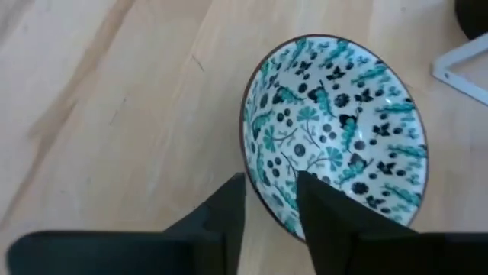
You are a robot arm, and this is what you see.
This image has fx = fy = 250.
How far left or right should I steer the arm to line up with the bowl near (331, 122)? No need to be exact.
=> right: 5 cm
